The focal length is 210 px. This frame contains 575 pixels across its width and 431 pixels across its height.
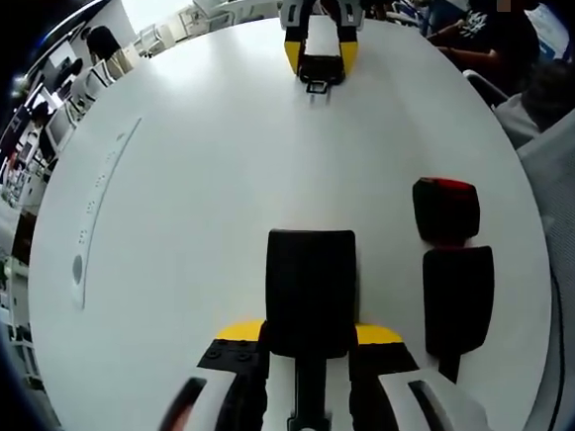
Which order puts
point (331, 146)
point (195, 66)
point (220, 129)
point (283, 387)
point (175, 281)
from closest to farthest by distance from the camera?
point (283, 387)
point (175, 281)
point (331, 146)
point (220, 129)
point (195, 66)

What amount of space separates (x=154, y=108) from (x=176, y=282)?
0.923 ft

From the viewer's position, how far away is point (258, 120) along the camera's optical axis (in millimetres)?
196

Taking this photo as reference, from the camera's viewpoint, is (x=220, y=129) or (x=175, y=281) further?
(x=220, y=129)

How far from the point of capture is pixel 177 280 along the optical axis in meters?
0.14

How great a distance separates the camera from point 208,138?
0.20 metres

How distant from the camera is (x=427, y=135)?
0.17m

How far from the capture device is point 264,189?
0.16 metres

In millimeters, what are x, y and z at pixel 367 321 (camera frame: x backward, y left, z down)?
(-116, -51, 69)

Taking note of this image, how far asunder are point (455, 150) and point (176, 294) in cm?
28.9

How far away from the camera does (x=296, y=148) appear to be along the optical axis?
17.4 cm

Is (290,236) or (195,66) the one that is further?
(195,66)

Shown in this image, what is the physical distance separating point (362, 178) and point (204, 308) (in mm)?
155

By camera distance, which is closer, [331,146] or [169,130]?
[331,146]

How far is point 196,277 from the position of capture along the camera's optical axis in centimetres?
14.3

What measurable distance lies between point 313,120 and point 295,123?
0.02m

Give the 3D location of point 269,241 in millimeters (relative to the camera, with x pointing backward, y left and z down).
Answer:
(-110, 9, 14)

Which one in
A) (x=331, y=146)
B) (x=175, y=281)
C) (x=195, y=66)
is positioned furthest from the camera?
(x=195, y=66)

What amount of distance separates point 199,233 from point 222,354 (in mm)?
105

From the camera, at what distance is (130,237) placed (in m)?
0.17

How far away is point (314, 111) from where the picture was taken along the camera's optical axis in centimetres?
19.2

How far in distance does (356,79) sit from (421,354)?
0.949ft

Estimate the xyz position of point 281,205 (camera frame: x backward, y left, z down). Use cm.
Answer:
(-15.5, 0.4, -0.8)
